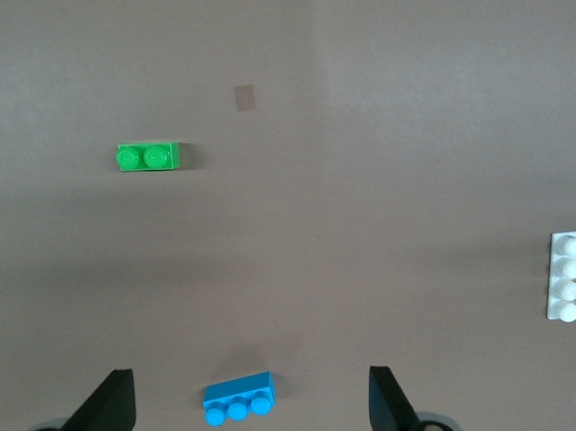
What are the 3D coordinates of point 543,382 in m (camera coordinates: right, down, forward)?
(0.385, 0.252, 0.596)

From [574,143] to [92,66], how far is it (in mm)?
613

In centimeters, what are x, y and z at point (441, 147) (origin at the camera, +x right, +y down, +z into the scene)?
(19.6, -8.6, 51.4)

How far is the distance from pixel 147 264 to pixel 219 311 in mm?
118

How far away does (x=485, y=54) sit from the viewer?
49.1cm

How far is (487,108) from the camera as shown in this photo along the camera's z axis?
0.505m

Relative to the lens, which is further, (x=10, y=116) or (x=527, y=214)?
(x=527, y=214)

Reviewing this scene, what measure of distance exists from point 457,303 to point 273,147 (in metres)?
0.337

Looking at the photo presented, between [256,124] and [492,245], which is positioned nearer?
[256,124]

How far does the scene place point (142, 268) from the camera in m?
0.529

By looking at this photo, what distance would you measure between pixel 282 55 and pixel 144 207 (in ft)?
0.845

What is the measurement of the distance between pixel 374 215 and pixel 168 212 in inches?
10.65

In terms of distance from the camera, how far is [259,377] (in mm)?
563

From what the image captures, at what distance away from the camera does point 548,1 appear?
1.582 feet

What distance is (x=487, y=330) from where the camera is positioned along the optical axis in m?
0.572

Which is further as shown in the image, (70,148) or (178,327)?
(178,327)

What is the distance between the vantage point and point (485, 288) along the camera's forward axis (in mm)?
558

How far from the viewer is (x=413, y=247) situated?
540 mm

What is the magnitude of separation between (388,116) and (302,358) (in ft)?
1.162

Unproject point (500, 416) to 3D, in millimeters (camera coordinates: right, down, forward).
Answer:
(327, 309, 605)

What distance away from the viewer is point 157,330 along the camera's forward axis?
549mm
